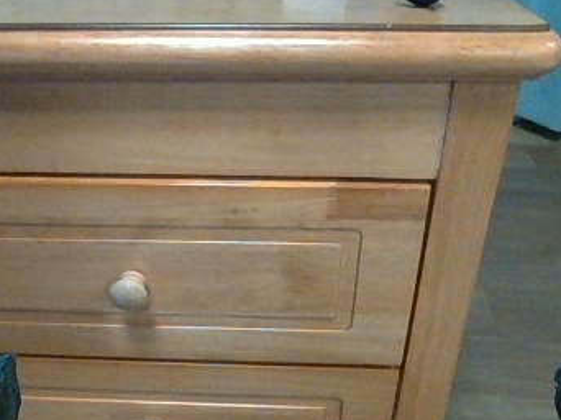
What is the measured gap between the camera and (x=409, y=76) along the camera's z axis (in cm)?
35.4

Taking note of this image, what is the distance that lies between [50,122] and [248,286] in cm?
16.3

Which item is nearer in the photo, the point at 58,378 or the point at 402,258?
the point at 402,258

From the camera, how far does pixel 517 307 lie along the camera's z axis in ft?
3.079

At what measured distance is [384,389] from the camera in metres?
0.483

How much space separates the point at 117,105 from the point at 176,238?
93mm

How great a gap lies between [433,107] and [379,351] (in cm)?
18.0

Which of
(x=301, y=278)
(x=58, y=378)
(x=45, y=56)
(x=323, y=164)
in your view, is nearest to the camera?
(x=45, y=56)

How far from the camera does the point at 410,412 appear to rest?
49.5 cm

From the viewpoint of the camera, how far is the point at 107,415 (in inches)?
19.46

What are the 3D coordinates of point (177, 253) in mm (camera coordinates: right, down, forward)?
(-66, 28, 416)

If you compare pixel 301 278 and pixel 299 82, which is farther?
pixel 301 278

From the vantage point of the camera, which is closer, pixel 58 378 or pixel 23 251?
pixel 23 251

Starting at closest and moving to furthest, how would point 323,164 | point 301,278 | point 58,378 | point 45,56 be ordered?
point 45,56 → point 323,164 → point 301,278 → point 58,378

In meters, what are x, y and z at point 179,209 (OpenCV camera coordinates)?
(-0.063, 0.000, 0.399)

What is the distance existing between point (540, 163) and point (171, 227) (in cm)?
110.5

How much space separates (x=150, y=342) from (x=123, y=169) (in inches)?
5.28

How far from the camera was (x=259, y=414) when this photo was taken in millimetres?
495

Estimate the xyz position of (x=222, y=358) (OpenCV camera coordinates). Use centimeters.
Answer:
(-4.2, 10.6, 46.3)

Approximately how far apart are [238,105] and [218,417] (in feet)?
0.830

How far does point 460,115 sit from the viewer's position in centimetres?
37.4

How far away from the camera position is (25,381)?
475mm

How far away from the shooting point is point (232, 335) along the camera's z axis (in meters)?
0.452
